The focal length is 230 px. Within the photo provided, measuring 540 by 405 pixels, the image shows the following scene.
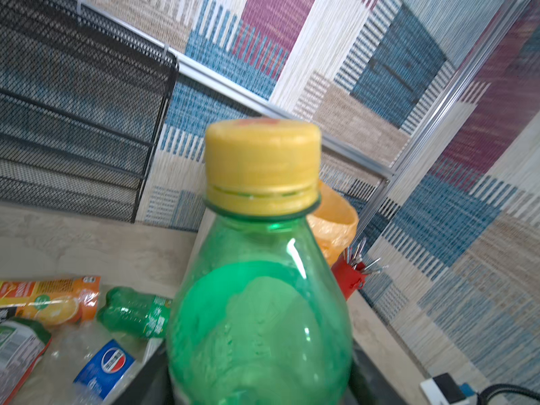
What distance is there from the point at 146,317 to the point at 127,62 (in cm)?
41.6

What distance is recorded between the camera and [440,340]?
67.4cm

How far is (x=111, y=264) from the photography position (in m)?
0.440

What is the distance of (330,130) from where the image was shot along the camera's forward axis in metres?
0.677

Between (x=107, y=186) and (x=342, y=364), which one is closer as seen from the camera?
(x=342, y=364)

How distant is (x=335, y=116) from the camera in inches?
25.92

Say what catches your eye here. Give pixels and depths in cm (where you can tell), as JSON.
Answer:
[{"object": "yellow cap", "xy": [262, 164]}, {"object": "blue cola bottle", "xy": [107, 365], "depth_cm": 27.1}, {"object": "green bottle", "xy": [262, 298]}, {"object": "orange juice bottle", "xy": [37, 301], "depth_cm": 28.6}]

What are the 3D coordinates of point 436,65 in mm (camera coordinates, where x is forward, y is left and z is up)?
(688, -489, 378)

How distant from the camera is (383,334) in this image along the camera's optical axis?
704 millimetres

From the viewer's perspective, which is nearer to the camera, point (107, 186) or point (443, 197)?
point (107, 186)

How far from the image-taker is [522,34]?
65.1 centimetres

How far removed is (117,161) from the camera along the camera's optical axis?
1.616ft

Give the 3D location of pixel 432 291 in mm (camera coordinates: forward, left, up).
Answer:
(711, -479, -247)

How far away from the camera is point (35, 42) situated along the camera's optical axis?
33.6cm

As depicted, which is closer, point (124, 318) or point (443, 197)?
point (124, 318)

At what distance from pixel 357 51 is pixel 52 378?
0.812 meters

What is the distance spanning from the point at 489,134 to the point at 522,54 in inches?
8.15

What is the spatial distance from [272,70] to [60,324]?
0.584 meters
